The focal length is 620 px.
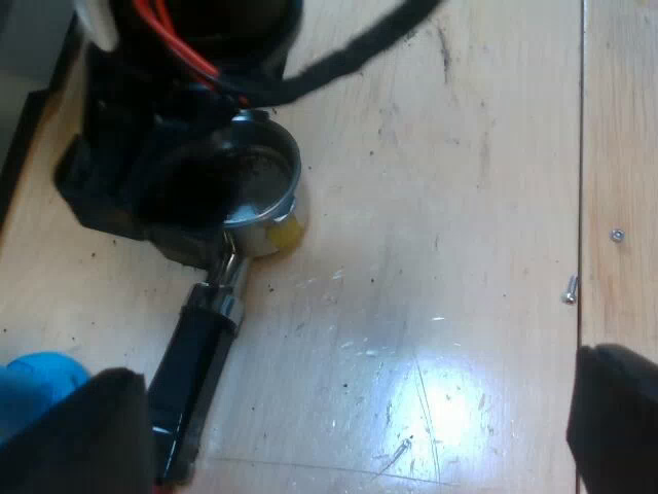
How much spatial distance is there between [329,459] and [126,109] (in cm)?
16.4

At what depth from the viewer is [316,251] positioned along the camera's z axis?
302 millimetres

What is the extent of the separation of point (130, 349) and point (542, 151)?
221mm

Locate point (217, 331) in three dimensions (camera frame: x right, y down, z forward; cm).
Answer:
(-5.3, 3.0, 27.4)

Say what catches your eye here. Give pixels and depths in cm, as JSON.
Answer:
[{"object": "dark handle", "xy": [195, 359], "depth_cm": 26.4}]

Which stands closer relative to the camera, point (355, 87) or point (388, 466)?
point (388, 466)

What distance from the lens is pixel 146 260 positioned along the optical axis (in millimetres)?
306

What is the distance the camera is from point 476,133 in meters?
0.319

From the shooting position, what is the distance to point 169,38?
173 mm

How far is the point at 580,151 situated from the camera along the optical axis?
0.311 m

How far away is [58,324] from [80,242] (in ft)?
0.139

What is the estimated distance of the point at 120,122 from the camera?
0.618 ft

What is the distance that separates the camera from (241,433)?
0.900 ft

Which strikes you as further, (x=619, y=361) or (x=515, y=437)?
(x=515, y=437)

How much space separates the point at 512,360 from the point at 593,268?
0.059 meters

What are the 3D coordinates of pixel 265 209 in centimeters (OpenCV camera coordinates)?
(-3.0, -2.3, 26.4)

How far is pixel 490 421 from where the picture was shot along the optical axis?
0.269 metres

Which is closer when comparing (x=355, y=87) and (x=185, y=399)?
(x=185, y=399)
